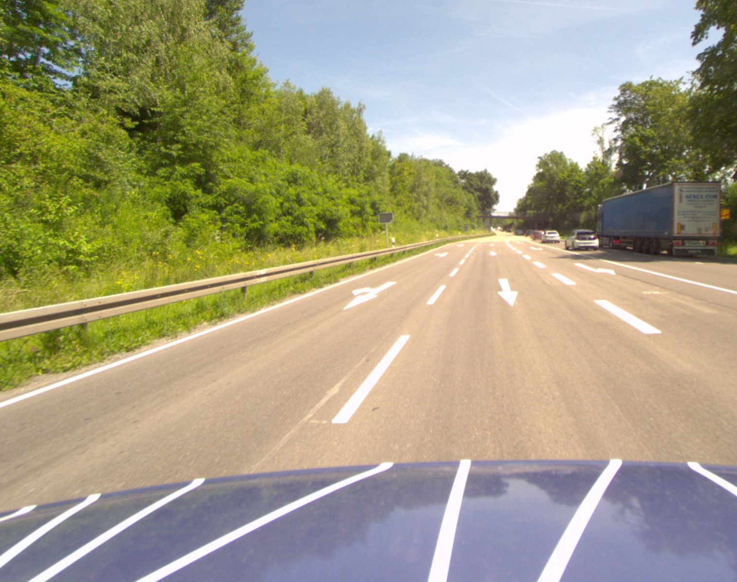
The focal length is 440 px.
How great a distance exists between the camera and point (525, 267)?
18.7 meters

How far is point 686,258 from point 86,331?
1008 inches

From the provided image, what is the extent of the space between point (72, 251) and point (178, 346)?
6407mm

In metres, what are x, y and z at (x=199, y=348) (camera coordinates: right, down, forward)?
(-2.50, 0.84, 7.87)

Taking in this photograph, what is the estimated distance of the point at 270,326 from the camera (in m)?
9.27

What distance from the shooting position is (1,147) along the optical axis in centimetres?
1417

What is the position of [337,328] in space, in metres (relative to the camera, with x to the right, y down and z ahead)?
(-0.47, 0.65, 8.75)

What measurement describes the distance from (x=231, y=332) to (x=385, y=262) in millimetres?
15644

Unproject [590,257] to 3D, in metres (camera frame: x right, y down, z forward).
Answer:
(12.76, -1.84, 23.42)

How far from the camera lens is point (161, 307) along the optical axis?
8369 mm

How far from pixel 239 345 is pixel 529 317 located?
5.05 m

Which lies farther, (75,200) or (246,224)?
(246,224)

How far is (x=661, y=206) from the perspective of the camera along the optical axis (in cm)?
2178

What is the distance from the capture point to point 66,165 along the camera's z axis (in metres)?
14.7

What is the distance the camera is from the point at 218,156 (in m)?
22.3

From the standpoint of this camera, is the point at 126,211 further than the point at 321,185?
No

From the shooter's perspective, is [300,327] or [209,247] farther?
[209,247]

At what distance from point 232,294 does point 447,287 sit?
237 inches

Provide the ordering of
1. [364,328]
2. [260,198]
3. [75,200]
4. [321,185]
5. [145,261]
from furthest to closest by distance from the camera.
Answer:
[321,185]
[260,198]
[75,200]
[145,261]
[364,328]

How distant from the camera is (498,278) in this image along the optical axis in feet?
48.3

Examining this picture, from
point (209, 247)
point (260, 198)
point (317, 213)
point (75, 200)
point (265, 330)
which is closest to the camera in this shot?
point (265, 330)

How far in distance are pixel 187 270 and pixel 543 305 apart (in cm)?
1006

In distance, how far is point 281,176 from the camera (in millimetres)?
25096
